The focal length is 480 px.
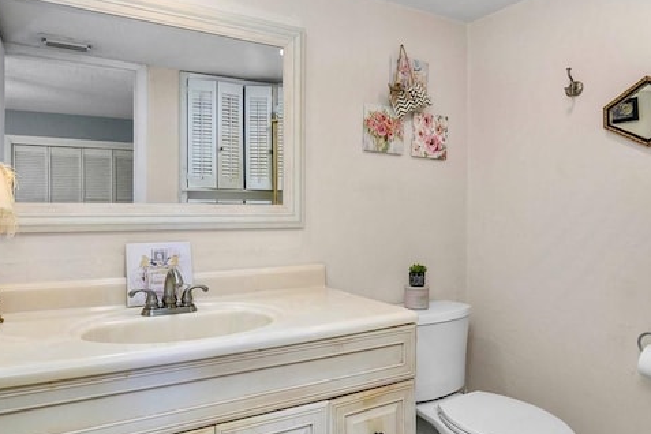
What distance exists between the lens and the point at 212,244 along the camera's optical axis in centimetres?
177

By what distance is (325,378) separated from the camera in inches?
53.1

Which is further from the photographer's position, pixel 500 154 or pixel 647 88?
pixel 500 154

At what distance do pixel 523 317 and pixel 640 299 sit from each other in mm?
522

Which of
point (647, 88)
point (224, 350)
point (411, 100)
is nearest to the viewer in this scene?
point (224, 350)

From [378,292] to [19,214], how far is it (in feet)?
4.57

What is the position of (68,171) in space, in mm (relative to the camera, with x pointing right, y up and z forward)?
(-818, 146, 1530)

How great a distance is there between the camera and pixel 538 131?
2090 mm

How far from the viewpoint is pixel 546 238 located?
6.79ft

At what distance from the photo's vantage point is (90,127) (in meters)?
1.55

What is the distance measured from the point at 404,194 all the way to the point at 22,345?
158 centimetres

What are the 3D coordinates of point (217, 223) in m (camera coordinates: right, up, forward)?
(-0.40, -0.02, 1.77)

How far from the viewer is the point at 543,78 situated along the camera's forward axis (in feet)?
6.76

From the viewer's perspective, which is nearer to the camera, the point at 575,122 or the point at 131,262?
the point at 131,262

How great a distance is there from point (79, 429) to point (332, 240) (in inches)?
46.5

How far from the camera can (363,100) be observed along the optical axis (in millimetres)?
2086

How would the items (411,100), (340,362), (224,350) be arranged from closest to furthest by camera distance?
(224,350), (340,362), (411,100)

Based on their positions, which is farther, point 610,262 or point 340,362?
point 610,262

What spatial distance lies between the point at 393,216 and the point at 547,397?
1.03 metres

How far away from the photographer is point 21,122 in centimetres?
146

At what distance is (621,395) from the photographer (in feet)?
5.91

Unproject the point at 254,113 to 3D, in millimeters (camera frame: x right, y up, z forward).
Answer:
(-274, 398, 1838)

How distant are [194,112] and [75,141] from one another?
403mm
